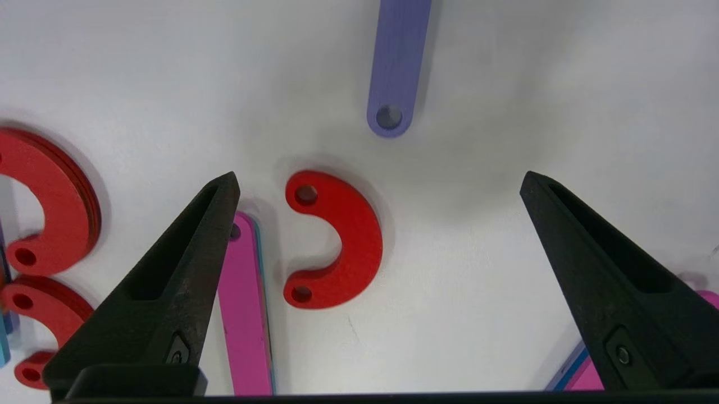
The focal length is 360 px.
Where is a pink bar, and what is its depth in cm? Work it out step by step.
Pixel: (240, 289)
Edges: (220, 307), (263, 302)
Size in pixels = √((263 - 220)² + (307 - 302)²) = 43 px
Physical size ≈ 2.1 cm
Depth = focal length · physical size / size in pixels = 360 · 2.1 / 43 = 17.6 cm
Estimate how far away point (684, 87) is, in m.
0.140
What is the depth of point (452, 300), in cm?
17.7
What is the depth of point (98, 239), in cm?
17.4
